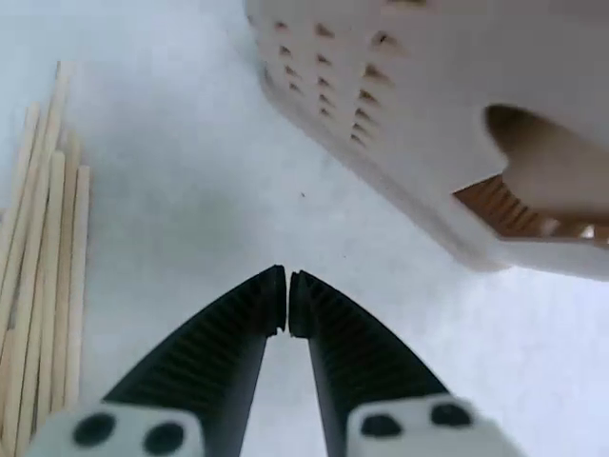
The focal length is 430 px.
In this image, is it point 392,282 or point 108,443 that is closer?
point 108,443

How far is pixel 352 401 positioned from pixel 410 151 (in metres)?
0.076

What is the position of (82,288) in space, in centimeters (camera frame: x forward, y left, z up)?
(20.0, 10.0, -3.0)

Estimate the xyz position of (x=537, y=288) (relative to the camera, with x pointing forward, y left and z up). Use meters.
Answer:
(0.188, -0.103, -0.029)

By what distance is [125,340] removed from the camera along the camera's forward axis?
0.649 ft

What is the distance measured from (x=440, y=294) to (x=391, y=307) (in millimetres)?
22

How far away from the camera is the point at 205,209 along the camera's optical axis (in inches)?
7.86

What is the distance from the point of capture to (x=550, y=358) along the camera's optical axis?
18.6 centimetres

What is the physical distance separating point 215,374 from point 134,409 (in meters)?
0.018

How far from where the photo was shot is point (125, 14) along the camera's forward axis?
0.687 feet

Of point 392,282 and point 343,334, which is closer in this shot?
point 343,334

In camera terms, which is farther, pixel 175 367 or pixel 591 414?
pixel 591 414

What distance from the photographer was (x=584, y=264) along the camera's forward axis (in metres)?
0.108

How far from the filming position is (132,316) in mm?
198

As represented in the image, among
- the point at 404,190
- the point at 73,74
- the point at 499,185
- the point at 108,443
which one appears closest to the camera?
the point at 108,443

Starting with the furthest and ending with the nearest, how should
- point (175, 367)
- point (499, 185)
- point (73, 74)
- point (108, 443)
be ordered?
point (73, 74) → point (499, 185) → point (175, 367) → point (108, 443)

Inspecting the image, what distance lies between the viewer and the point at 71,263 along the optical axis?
0.658 feet

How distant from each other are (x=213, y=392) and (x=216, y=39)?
0.171 meters

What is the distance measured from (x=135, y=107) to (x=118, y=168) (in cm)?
3.0

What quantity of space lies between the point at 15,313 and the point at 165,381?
0.154m

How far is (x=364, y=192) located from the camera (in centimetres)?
19.6

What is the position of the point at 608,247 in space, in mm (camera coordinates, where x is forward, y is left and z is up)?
(90, -64, -5)

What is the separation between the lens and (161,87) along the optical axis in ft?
0.674
